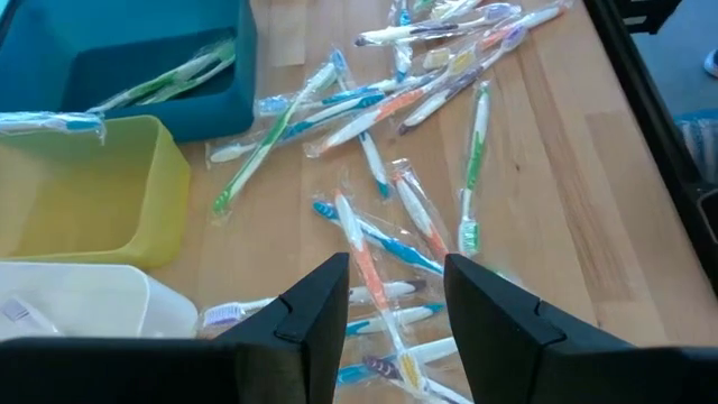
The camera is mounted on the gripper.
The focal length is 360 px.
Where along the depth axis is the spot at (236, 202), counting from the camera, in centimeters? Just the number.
35.0

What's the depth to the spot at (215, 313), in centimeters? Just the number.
30.0

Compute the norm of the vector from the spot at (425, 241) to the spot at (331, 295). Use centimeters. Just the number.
24.5

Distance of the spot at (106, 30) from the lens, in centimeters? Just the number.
44.1

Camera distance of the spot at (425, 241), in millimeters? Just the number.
313

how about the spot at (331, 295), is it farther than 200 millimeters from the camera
Nope.

